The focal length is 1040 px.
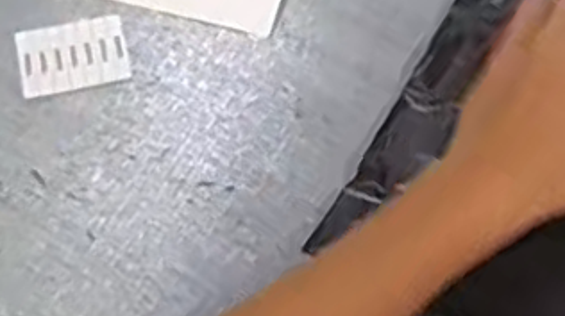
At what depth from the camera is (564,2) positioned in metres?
0.51

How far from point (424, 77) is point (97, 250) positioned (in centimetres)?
18.5

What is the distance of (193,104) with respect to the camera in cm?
53.0

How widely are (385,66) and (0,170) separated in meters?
0.20

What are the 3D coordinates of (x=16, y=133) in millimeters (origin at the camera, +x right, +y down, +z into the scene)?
(-133, -13, 523)

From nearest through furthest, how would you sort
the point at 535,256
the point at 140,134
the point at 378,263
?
the point at 378,263 → the point at 535,256 → the point at 140,134

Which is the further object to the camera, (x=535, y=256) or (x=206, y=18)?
(x=206, y=18)

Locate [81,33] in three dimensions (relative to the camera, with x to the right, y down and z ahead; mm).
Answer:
(-107, -67, 556)

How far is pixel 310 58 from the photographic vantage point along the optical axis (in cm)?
54.3

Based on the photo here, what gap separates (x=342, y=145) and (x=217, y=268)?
0.291 feet

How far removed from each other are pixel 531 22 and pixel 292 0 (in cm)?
13.2

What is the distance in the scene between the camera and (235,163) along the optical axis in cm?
51.1

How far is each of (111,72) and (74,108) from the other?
0.092 ft

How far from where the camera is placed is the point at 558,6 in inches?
19.85

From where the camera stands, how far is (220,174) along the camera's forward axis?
0.51 metres

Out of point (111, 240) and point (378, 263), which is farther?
point (111, 240)

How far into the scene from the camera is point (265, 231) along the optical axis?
19.34 inches

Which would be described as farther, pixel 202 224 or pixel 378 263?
pixel 202 224

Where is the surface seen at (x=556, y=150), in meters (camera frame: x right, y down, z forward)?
(0.114, -0.003, 0.429)

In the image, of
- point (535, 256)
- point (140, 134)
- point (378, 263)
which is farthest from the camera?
point (140, 134)

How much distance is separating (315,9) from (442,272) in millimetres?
202

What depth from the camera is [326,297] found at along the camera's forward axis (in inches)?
14.90

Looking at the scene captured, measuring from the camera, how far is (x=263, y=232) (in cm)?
49.1
